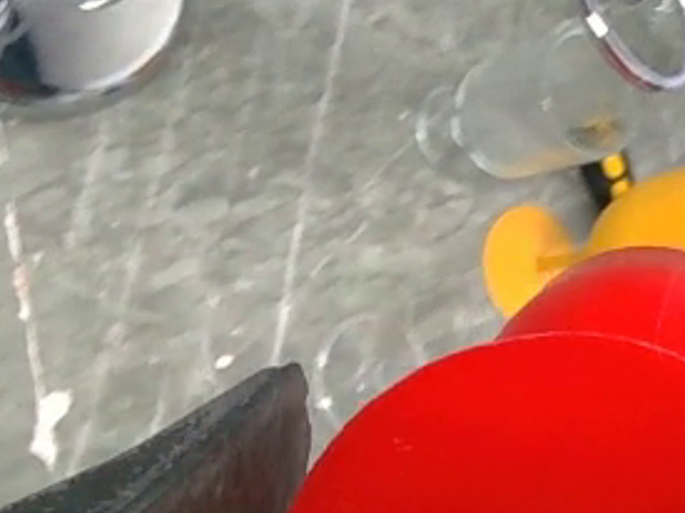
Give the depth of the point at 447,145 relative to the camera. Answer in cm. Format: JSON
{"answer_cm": 63.4}

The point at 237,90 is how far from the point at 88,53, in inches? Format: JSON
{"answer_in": 3.2}

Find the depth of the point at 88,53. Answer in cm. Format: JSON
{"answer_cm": 51.2}

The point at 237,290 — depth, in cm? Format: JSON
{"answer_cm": 55.7}

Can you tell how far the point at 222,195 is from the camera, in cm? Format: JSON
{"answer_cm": 55.8}

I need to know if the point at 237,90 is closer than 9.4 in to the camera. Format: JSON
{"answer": false}

